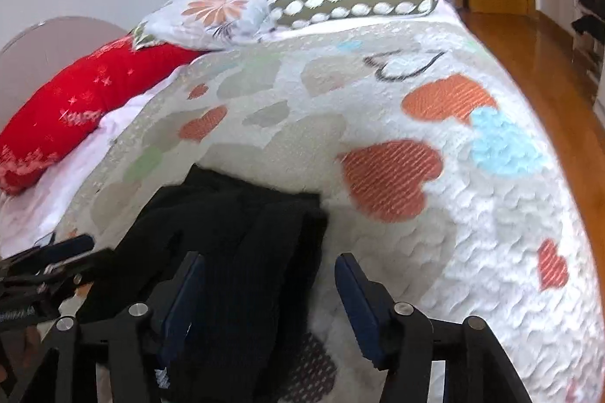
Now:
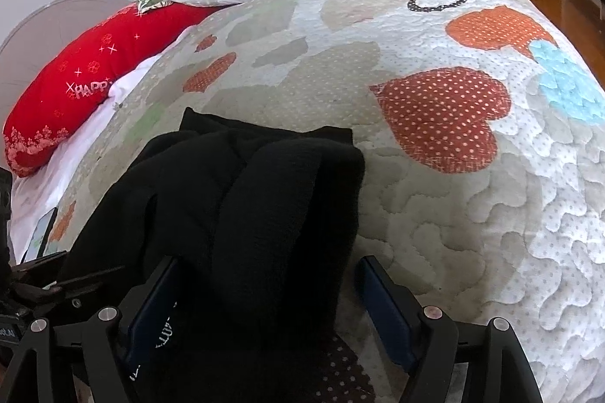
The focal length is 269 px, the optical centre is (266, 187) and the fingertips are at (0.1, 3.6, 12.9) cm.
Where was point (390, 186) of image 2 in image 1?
[345, 231]
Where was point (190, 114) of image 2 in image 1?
[196, 170]
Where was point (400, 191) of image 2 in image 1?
[352, 234]
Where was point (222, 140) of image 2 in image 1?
[232, 200]
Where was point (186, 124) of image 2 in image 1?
[192, 178]
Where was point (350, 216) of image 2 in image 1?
[316, 251]
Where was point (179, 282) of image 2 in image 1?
[202, 281]
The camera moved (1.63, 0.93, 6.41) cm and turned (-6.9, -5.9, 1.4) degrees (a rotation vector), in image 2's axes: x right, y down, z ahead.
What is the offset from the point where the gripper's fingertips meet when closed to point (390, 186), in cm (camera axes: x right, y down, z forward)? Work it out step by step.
Same point in image 1: (345, 231)
Lens distortion: too large to triangulate
Depth: about 12.5 cm
Right of the camera: about 6.2 cm
Down from the camera: about -0.1 cm
From the fingertips = (right, down, depth) - fingertips = (6.2, -0.1, 12.5) - (0.1, 3.6, 12.9) = (6.1, -3.7, -0.4) cm
Between the fingers? no
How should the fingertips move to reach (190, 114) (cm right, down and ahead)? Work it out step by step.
Same point in image 1: (196, 170)
Lens distortion: small
Corrected for the turn = (196, 170) rotated by (6.9, 5.9, -1.4) degrees = (223, 139)
Disparity in x = 223 - 190 = 33 px
Pixels from centre = 223 - 266 = -43 px
Depth = (focal length * move right - pixels from centre * move ahead) / disparity = (269 * 1.63 - (-43) * 6.41) / 33 = (438.47 - (-275.63)) / 33 = 714.1 / 33 = 21.6 cm
Right of the camera: about -6.5 cm
Down from the camera: about -6.2 cm
From the fingertips = (right, down, depth) - fingertips = (-6.5, -6.2, 21.6) - (0.1, 3.6, 12.9) = (-6.6, -9.8, 8.7) cm
Between the fingers? no
